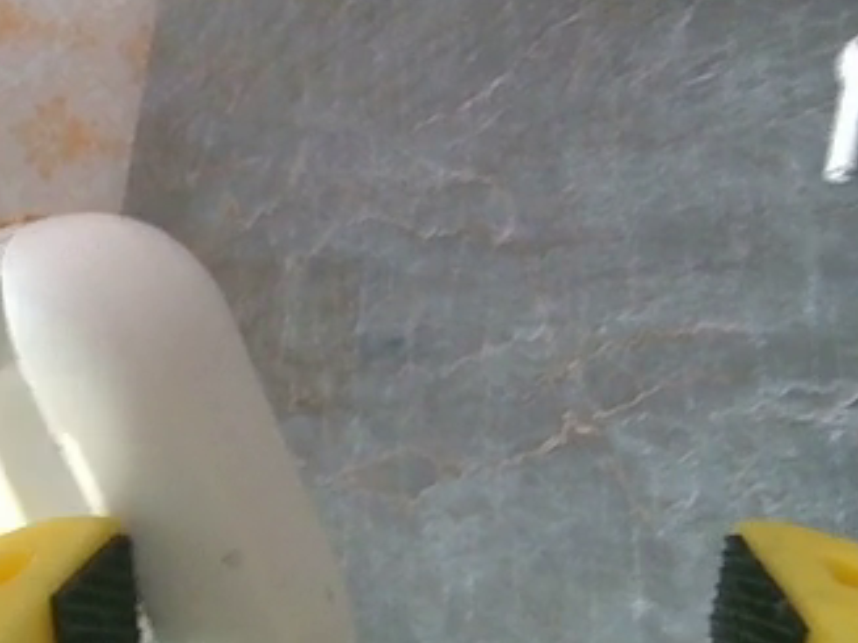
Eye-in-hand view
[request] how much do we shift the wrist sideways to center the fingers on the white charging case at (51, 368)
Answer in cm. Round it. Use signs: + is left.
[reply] 3
